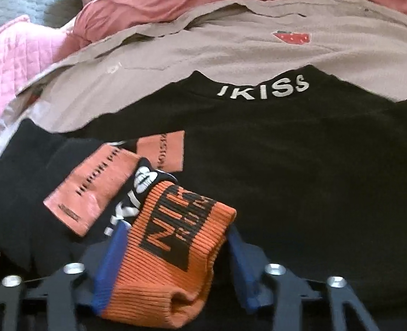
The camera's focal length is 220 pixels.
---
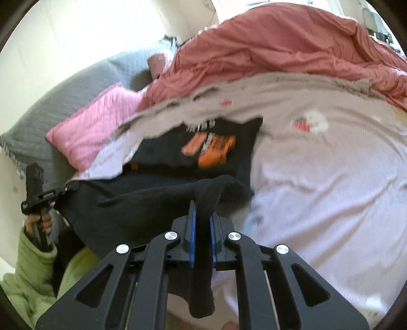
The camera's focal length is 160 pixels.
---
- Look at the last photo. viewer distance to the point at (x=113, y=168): 0.53 m
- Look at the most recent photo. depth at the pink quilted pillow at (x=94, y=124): 0.76 m
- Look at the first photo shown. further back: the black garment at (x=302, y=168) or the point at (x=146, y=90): the point at (x=146, y=90)
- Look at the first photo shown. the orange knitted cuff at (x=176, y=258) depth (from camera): 0.10 m
